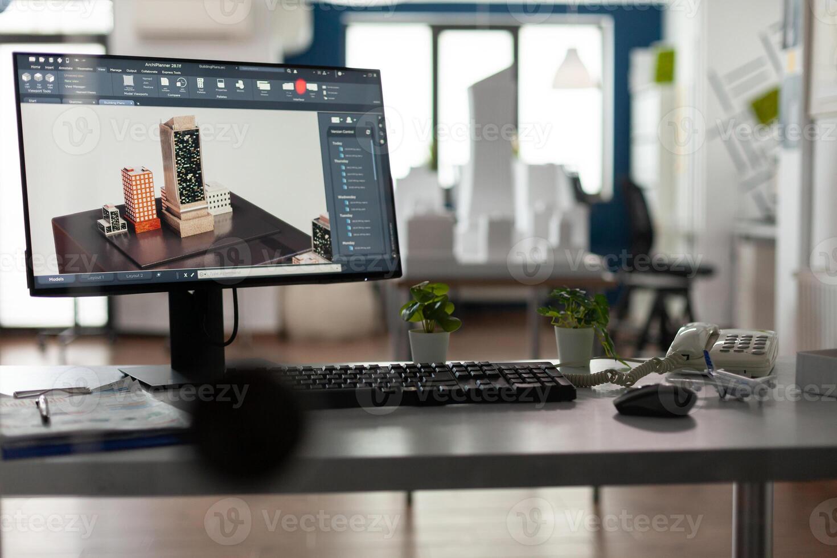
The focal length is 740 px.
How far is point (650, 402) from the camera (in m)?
0.890
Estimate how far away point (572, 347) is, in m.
1.217
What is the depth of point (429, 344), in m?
1.185
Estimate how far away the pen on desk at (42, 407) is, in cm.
84.0
